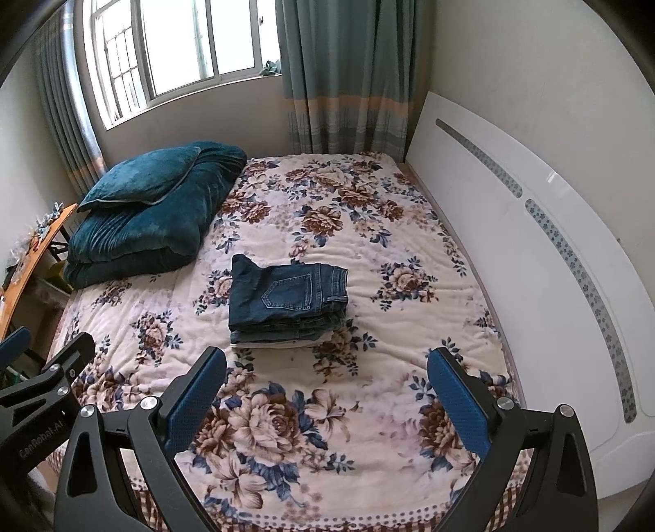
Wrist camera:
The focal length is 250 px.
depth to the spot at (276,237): 33.9 inches
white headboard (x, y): (532,246)
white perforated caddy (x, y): can't see any white perforated caddy
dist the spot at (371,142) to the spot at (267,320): 49.1 inches
